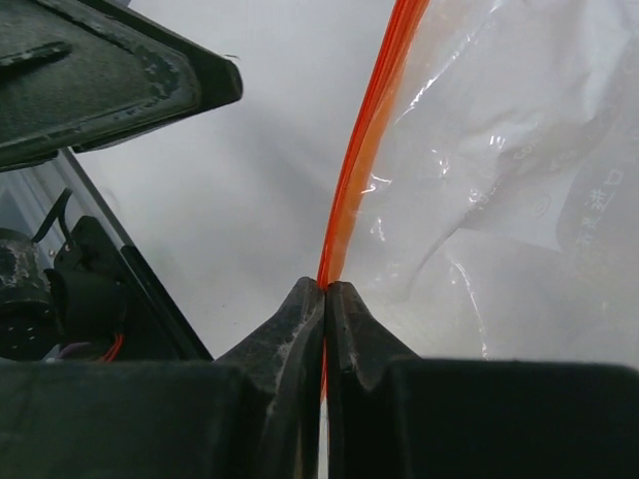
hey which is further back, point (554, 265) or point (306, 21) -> point (306, 21)
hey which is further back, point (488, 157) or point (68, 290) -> point (68, 290)
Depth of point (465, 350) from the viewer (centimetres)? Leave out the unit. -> 26.9
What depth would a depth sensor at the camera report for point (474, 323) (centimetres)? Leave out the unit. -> 26.9
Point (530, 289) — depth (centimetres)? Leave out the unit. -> 25.6
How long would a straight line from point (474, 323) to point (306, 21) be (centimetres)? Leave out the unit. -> 27.2
